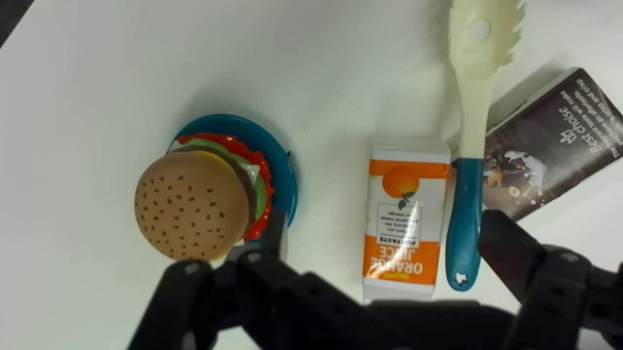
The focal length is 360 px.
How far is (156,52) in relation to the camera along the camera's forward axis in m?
0.237

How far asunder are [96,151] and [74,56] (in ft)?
0.226

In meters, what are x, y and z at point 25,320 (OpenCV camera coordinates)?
(-0.275, 0.139, 0.341)

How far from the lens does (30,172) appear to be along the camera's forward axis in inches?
11.48

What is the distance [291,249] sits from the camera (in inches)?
9.89

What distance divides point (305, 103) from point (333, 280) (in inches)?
4.83

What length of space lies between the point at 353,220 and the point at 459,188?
7.3 cm

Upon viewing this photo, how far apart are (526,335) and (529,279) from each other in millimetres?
59

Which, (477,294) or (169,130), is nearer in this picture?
(477,294)

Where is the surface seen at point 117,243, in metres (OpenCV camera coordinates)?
(-0.158, 0.055, 0.288)

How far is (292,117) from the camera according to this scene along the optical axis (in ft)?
0.742

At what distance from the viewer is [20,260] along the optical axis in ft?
1.055

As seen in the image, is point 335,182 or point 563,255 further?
point 335,182

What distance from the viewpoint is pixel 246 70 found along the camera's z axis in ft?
0.740

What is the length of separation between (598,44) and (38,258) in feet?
1.415

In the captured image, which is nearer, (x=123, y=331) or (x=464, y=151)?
(x=464, y=151)

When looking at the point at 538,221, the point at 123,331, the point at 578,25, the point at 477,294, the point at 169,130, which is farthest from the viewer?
the point at 123,331

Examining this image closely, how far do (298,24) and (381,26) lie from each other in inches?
1.92

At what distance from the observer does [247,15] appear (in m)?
0.217

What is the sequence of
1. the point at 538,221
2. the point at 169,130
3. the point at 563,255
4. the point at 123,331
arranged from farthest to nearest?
1. the point at 123,331
2. the point at 169,130
3. the point at 538,221
4. the point at 563,255

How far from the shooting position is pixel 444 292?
23.4cm

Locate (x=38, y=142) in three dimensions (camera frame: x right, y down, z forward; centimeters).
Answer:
(-21.7, -2.6, 28.2)

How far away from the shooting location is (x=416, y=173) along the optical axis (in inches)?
6.79
